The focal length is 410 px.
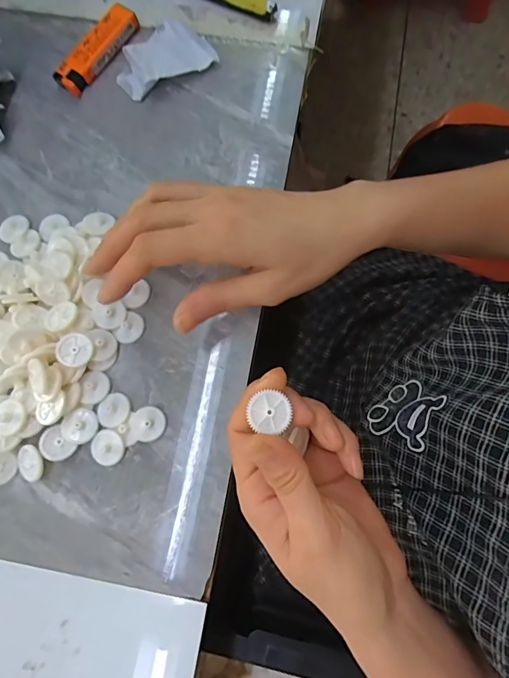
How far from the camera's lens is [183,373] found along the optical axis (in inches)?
11.00

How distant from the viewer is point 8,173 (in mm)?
314

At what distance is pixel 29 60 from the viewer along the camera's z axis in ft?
1.089

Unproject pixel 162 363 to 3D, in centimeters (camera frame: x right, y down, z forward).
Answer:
(-6.1, 1.5, 28.1)

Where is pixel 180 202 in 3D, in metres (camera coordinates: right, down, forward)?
(-0.042, -0.079, 0.233)

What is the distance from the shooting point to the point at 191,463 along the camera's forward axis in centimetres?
26.8

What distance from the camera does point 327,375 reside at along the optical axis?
37.4cm

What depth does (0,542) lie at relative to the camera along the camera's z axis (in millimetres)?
272

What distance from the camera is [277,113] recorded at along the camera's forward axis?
0.306 m

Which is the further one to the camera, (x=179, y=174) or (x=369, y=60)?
(x=369, y=60)

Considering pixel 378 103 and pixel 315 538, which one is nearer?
pixel 315 538

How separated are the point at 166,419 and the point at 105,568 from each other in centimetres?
9.3

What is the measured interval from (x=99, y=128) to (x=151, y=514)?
11.09 inches

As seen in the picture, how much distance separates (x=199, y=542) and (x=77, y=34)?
398 millimetres

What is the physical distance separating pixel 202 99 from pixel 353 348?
0.804ft

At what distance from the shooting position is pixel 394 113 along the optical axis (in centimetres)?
116.4

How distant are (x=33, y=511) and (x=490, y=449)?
0.268m

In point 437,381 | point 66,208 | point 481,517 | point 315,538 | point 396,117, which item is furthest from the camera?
point 396,117

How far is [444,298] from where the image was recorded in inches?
14.71

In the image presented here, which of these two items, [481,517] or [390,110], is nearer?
[481,517]

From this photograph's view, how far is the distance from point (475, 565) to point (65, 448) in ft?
0.794

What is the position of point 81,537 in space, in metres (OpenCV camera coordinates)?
(-0.104, 0.120, 0.267)

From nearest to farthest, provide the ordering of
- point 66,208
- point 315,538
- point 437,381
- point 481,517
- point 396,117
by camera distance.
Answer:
point 315,538 → point 481,517 → point 437,381 → point 66,208 → point 396,117
